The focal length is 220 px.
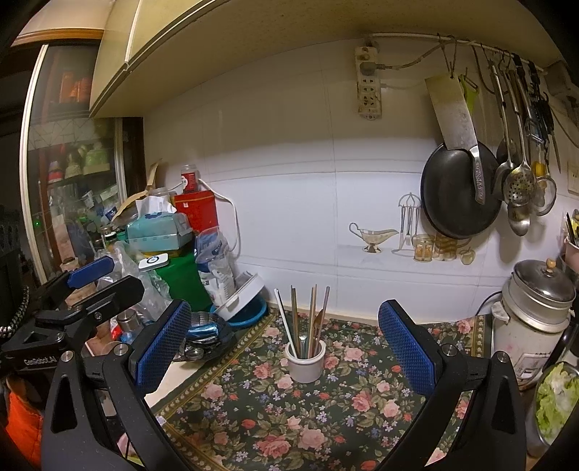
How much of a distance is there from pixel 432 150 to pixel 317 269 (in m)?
0.469

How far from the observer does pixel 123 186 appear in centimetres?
82.5

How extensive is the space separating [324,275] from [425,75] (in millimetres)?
642

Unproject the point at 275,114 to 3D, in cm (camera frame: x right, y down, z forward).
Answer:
(-2.3, -35.8, 56.9)

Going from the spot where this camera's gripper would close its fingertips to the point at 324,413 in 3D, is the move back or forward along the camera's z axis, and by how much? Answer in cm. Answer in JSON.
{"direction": "forward", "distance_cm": 23.8}

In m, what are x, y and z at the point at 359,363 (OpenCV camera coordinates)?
(0.200, 0.326, 0.498)

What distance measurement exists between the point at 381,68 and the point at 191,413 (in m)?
0.897

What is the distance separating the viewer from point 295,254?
68.1cm

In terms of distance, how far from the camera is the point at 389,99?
1.392 feet

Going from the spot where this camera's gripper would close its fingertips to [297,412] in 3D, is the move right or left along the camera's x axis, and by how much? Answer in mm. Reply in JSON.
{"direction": "right", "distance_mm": 29}

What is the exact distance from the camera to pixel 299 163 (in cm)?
58.6

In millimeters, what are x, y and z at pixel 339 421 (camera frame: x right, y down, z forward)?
(119, 381, 342)

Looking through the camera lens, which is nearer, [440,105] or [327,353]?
[440,105]

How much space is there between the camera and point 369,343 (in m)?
0.562

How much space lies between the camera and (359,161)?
1.690ft

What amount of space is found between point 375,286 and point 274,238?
0.337 m

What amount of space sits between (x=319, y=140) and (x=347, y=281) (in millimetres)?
404

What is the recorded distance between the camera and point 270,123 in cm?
58.4

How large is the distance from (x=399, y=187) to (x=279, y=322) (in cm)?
55.0

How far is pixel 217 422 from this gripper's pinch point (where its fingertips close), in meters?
0.447

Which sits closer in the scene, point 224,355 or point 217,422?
point 217,422

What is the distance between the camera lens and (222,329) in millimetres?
619

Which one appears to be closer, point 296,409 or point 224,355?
point 296,409

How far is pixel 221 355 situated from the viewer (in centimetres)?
56.5

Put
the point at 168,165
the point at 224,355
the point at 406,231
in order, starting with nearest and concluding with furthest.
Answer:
1. the point at 406,231
2. the point at 224,355
3. the point at 168,165

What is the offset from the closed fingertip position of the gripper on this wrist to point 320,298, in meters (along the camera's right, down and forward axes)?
(0.116, 0.150, 0.559)

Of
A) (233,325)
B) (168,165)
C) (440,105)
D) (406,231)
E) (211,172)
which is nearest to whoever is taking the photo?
(440,105)
